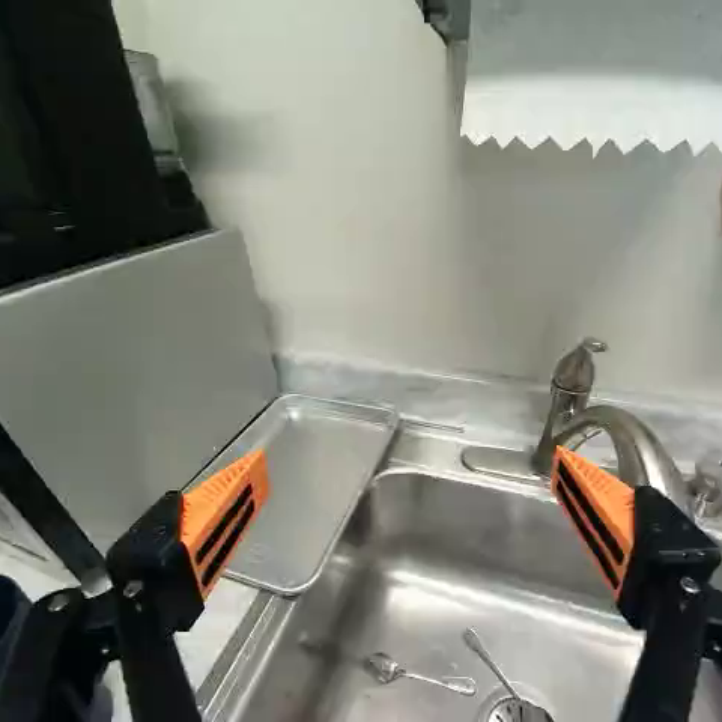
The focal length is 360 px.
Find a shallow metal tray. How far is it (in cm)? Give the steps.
Pixel: (325, 447)
Opposite edges: (230, 577), (326, 400)
Span in the image = √((326 - 230)² + (577 - 400)²) = 201 px
True span ≈ 31.8 cm
Depth = focal length · true span / span in the image = 360 · 31.8 / 201 = 57.0 cm
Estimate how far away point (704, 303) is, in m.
0.466
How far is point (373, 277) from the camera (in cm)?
57.5
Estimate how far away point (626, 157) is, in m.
0.411
